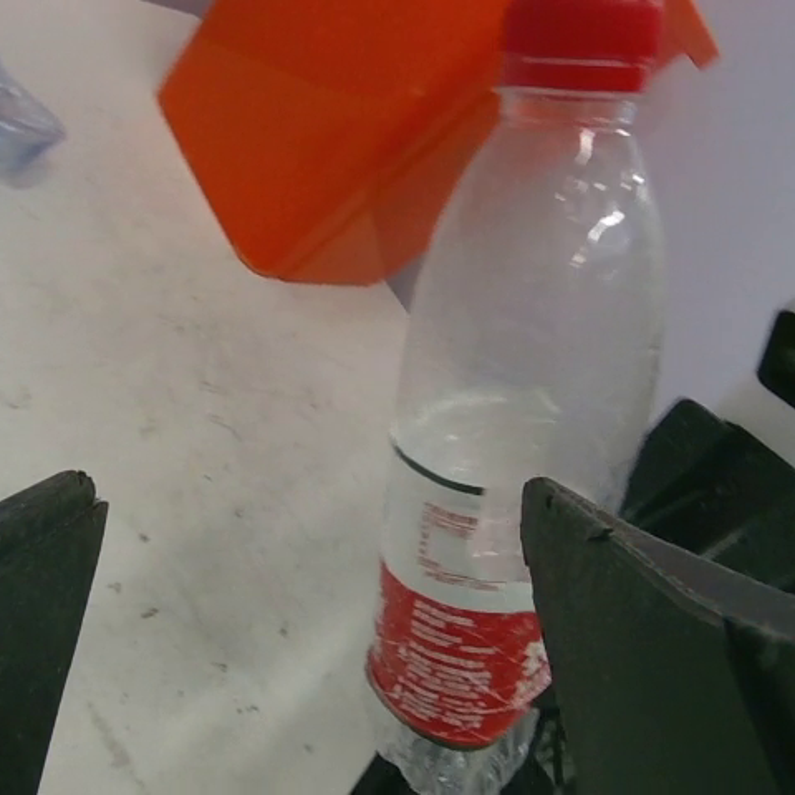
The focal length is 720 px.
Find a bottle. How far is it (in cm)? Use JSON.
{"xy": [527, 385], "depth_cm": 15.6}
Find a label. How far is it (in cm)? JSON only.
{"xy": [459, 663], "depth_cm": 18.6}
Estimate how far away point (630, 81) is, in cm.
14.4
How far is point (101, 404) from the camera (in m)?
0.449
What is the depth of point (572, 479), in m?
0.165
